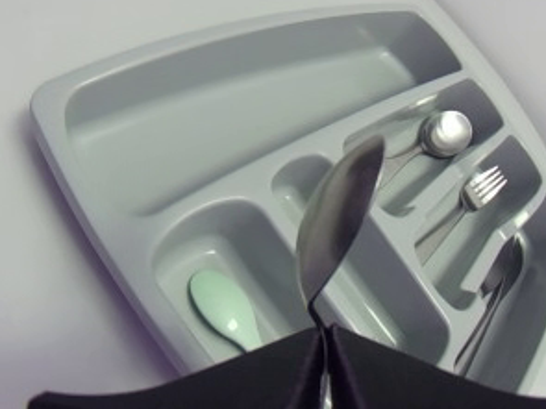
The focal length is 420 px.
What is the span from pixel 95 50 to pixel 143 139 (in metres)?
0.07

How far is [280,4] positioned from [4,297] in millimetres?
319

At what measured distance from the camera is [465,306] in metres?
0.22

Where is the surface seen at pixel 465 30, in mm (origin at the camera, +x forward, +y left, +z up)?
(615, -315, 301)

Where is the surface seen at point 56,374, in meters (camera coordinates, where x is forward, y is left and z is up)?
(0.148, 0.092, -0.068)

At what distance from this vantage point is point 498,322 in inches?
11.10

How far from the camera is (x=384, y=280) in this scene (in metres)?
0.22

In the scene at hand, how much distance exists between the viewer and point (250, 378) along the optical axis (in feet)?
0.21

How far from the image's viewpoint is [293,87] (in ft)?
0.99

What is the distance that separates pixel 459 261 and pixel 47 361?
273 mm

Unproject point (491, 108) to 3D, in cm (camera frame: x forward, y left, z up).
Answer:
(34.9, -20.1, 9.3)

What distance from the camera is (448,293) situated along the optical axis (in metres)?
0.25

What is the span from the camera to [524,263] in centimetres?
34.5

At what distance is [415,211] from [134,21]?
8.68 inches

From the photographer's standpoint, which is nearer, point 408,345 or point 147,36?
point 408,345

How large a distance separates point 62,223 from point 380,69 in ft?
1.02

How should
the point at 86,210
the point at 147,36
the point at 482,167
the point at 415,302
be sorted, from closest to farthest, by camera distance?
1. the point at 86,210
2. the point at 415,302
3. the point at 147,36
4. the point at 482,167

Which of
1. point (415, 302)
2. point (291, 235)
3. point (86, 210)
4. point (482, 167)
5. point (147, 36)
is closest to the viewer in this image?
point (86, 210)

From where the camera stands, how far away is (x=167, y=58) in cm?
20.3

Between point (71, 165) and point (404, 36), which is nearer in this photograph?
point (71, 165)

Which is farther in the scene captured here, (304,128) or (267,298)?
(304,128)

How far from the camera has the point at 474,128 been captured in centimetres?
36.3
